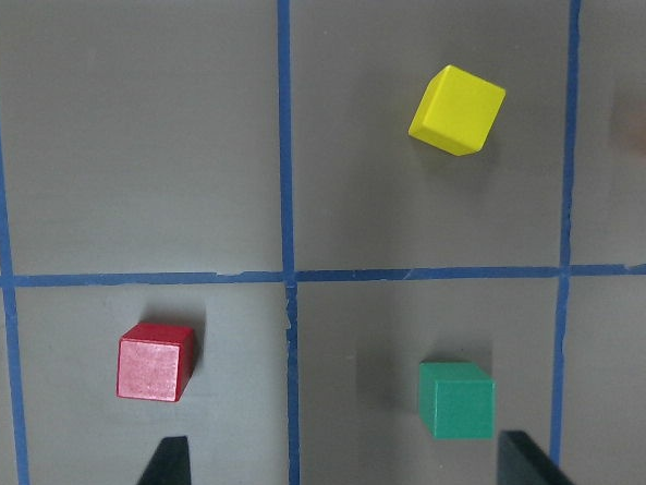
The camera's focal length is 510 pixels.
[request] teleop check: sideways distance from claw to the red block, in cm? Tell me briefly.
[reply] Around 12.5 centimetres left.
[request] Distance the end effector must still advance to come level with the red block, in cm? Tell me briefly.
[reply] 22.4 centimetres.
